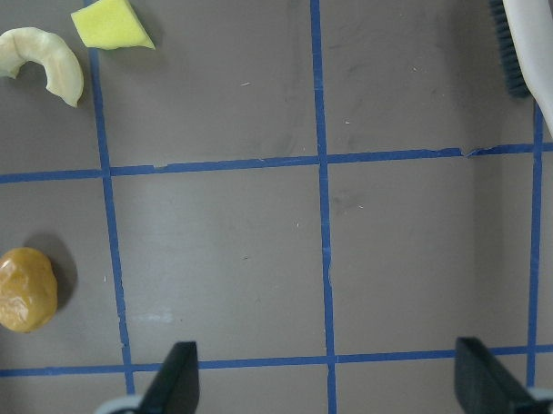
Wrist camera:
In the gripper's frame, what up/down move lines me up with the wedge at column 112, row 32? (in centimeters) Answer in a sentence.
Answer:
Go 20.0 cm up.
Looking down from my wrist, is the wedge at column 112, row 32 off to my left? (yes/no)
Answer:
yes
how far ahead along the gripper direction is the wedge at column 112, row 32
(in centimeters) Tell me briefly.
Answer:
Around 29.7 cm forward.
